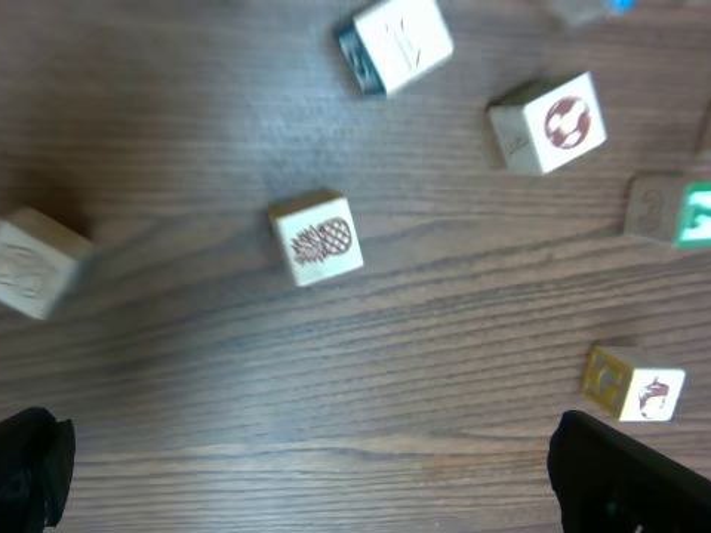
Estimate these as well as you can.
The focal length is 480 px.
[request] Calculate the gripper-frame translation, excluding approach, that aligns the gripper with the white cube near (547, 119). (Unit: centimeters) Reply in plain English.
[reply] For a straight-on approach to the white cube near (547, 119), shift the end effector 10.4 cm to the right and 4.1 cm up.
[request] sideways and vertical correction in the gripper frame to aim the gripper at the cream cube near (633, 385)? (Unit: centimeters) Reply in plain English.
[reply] To line the gripper up with the cream cube near (633, 385) in its own frame, it should move 17.3 cm to the right and 8.8 cm down.
